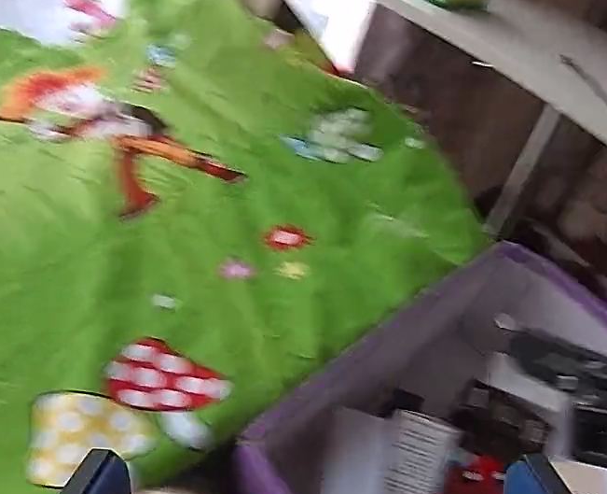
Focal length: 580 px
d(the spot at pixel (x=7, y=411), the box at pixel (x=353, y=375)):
20.3 cm
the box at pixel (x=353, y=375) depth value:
34.7 cm
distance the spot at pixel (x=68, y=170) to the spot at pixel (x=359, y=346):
25.2 cm
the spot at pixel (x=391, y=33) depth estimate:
105.8 cm
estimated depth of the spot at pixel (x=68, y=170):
40.9 cm
